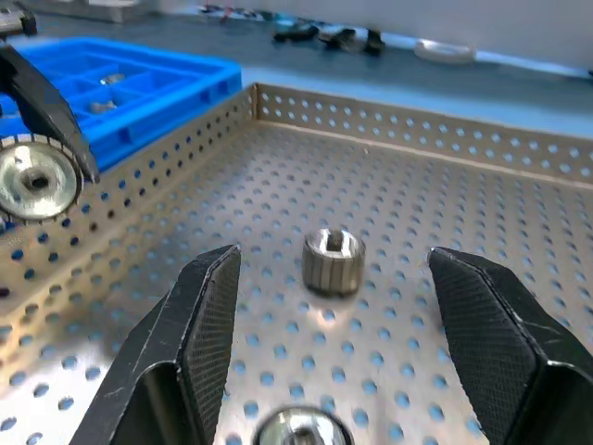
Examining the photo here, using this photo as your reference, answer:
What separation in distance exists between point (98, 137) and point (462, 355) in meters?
0.244

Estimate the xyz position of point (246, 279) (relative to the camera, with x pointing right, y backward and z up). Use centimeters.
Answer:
(-2.7, -22.4, -3.5)

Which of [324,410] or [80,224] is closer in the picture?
[324,410]

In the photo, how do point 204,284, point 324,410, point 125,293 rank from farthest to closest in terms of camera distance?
point 125,293 → point 324,410 → point 204,284

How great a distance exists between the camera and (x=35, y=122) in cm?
16.5

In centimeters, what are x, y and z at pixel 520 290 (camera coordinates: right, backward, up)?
(4.7, -7.4, -1.4)

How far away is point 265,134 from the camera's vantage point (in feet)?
1.268

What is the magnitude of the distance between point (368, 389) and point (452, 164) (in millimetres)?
250

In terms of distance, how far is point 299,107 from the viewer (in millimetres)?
397

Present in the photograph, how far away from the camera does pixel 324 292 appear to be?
0.714 ft

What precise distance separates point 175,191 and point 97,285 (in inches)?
4.14

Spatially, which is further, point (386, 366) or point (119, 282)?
point (119, 282)

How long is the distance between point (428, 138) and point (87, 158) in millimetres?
305

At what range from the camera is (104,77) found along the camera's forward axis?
0.423 metres

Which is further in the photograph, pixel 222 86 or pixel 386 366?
pixel 222 86

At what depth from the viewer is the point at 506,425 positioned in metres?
0.067

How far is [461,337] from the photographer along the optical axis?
8.5cm

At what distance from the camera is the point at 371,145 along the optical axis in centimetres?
37.6

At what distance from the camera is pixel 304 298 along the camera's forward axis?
214mm

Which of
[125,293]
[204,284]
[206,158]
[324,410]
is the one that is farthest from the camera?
[206,158]

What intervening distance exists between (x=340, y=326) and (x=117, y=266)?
142 mm

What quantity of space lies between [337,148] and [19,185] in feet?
0.918

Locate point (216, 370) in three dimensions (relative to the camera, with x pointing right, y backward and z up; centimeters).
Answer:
(-1.5, -7.6, -3.1)
